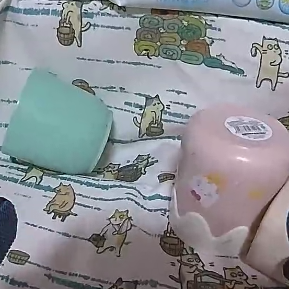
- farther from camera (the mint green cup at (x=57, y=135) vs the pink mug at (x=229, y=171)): the mint green cup
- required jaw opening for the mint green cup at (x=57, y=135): 0.089 m
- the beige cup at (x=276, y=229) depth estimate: 0.180 m
